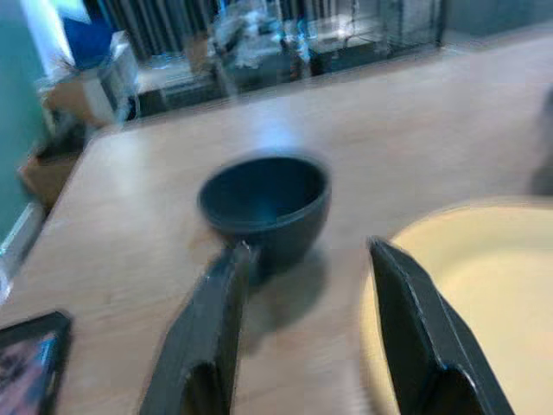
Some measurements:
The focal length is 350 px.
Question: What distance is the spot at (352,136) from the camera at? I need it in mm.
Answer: 407 millimeters

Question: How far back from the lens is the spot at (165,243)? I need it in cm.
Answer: 30.6 centimeters

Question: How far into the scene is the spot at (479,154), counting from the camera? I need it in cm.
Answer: 33.7 centimeters

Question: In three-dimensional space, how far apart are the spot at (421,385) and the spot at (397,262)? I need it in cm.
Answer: 3.0 centimeters

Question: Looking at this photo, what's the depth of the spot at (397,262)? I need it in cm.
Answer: 8.8 centimeters

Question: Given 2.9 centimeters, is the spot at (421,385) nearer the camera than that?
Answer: no

